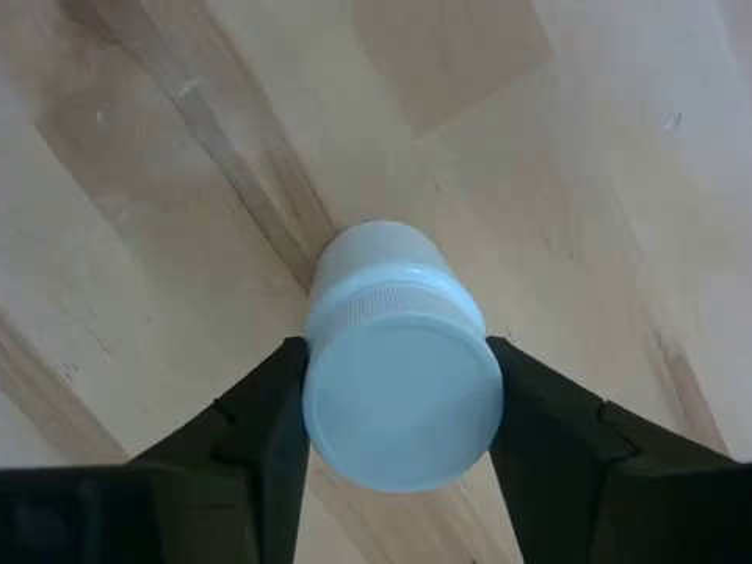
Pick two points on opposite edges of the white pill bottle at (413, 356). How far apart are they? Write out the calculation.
True size ≈ 3.2 cm
Endpoints: (309, 356), (494, 356)
Size in the image = 494 - 309 = 185 px
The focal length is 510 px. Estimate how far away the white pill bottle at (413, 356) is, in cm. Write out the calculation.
Depth = focal length × true size / size in the image = 510 × 3.2 / 185 = 8.8 cm
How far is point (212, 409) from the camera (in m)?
0.07
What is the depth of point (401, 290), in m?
0.10
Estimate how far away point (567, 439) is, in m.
0.07
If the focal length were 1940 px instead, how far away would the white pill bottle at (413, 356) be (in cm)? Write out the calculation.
Depth = focal length × true size / size in the image = 1940 × 3.2 / 185 = 33.6 cm
